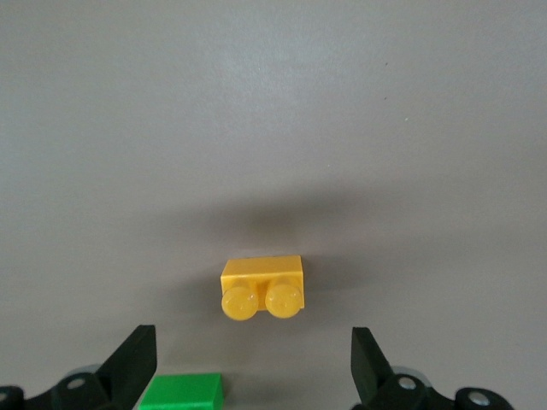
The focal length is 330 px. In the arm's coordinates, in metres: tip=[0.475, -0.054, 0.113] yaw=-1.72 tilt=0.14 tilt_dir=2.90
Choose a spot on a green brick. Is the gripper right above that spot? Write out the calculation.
Green brick: at (173, 392)
Spot straight below the gripper: (265, 249)
Error right in the image ~ -0.083 m
Error up in the image ~ -0.125 m
Image right, in the arm's axes = (cos(yaw), sin(yaw)) = (cos(-1.72), sin(-1.72)) = (-0.149, -0.989)
Image up, in the arm's axes = (-sin(yaw), cos(yaw)) = (0.989, -0.149)
Move = error right * image right + error up * image up = -0.083 * (-0.149, -0.989) + (-0.125) * (0.989, -0.149) = (-0.111, 0.101) m
Target = tip + move = (0.475, -0.054) + (-0.111, 0.101) = (0.364, 0.047) m
Length of the move = sqrt((-0.111)**2 + 0.101**2) = 0.150 m
Lined up (within 0.02 m)? 0.150 >= 0.02, so no
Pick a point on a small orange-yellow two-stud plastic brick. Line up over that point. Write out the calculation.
Small orange-yellow two-stud plastic brick: at (257, 284)
Spot straight below the gripper: (265, 249)
Error right in the image ~ -0.006 m
Error up in the image ~ -0.016 m
Image right, in the arm's axes = (cos(yaw), sin(yaw)) = (cos(-1.72), sin(-1.72)) = (-0.149, -0.989)
Image up, in the arm's axes = (-sin(yaw), cos(yaw)) = (0.989, -0.149)
Move = error right * image right + error up * image up = -0.006 * (-0.149, -0.989) + (-0.016) * (0.989, -0.149) = (-0.015, 0.008) m
Target = tip + move = (0.475, -0.054) + (-0.015, 0.008) = (0.460, -0.046) m
Length of the move = sqrt((-0.015)**2 + 0.008**2) = 0.017 m
Lined up before the move (within 0.02 m)? 0.017 < 0.02, so yes
